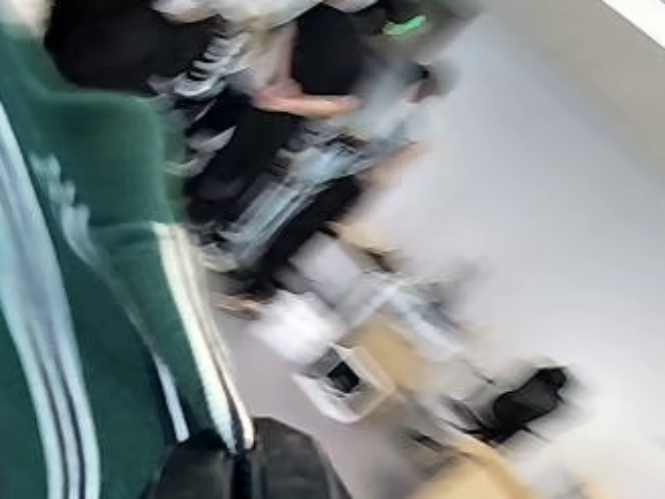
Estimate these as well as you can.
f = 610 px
The point at x=25, y=471 appears at a camera distance of 0.110 metres.
From the viewpoint of this photo, the point at x=86, y=360 is 0.104 metres away.
The point at x=78, y=305 lies at roughly 0.105 metres from the camera.
Looking through the camera, the point at x=112, y=433 is about 0.102 metres away.
From the look of it, the point at x=13, y=284 is 0.110 metres from the camera.
The point at x=98, y=495 sits 0.105 metres from the camera.
The distance from the camera to the point at x=226, y=429 is 0.080 metres.
A string stretched from the point at x=13, y=284 to the point at x=226, y=429 would measure 0.057 metres.
